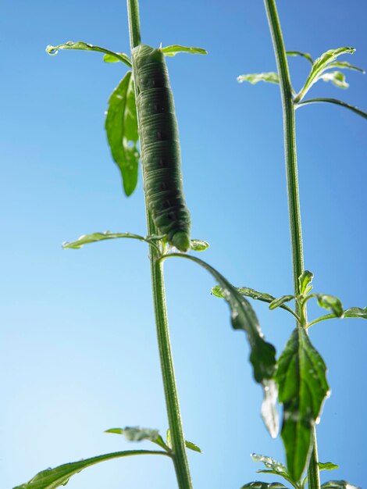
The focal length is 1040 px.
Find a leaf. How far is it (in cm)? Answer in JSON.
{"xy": [252, 334], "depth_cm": 36.1}
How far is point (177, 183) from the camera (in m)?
0.401
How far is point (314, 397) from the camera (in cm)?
36.9
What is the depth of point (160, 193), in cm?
39.6
